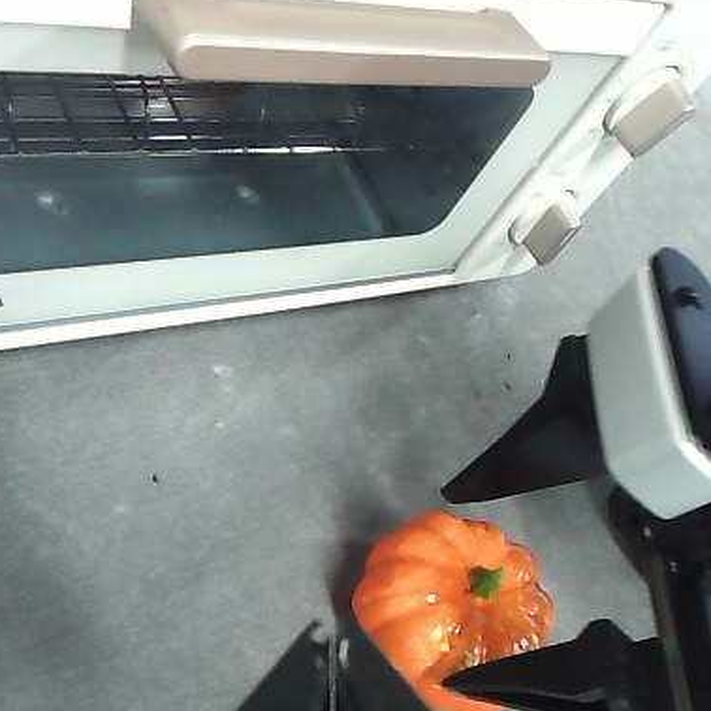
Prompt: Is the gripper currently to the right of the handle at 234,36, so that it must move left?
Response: Yes.

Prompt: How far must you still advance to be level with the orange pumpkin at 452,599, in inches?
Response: Around 6.9 inches.

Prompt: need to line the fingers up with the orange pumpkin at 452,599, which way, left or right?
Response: Right.

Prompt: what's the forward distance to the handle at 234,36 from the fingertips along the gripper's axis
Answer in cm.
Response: Around 12.9 centimetres.

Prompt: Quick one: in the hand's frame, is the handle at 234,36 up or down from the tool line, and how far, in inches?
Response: Up 3.6 inches.

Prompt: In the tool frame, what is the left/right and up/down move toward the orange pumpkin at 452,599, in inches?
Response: Right 1.8 inches; down 4.1 inches.

